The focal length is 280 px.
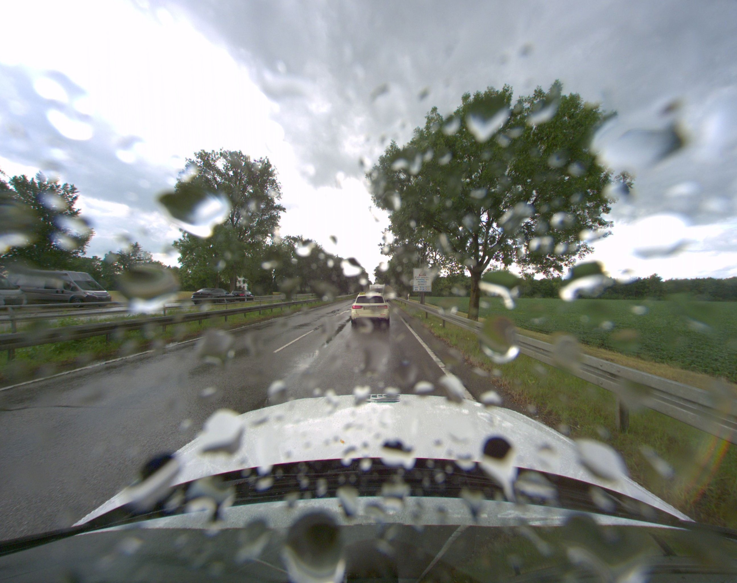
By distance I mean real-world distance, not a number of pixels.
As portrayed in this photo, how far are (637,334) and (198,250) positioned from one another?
44519 millimetres

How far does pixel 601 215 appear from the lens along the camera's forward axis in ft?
41.7

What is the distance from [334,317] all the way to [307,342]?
8.37m

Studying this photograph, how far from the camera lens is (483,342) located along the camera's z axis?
7953 millimetres

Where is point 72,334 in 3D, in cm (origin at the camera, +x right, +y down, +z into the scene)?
(-721, 106, 660)

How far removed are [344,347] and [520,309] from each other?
140 ft

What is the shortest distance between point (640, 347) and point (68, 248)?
154 feet

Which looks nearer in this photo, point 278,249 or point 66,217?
point 66,217

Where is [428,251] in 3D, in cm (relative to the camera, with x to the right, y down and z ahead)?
(715, -496, 3602)

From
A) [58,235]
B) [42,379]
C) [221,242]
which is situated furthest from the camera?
[221,242]

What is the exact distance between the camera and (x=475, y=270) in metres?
16.9

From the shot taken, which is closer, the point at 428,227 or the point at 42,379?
the point at 42,379

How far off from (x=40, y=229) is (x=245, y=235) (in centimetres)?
2447

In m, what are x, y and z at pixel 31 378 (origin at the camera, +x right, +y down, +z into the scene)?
(-6.67, 1.70, 5.37)

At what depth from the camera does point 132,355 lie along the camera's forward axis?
691 centimetres

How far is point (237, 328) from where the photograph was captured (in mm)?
11999

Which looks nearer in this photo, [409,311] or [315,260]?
[409,311]

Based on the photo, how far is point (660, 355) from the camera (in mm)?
11458

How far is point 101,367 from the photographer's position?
6473 millimetres

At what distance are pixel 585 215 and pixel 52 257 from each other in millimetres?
42774

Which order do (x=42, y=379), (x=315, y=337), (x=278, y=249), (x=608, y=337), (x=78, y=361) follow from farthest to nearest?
(x=278, y=249) > (x=608, y=337) > (x=315, y=337) > (x=78, y=361) > (x=42, y=379)

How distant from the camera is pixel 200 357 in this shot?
656 cm

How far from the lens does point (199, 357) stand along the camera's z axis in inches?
254
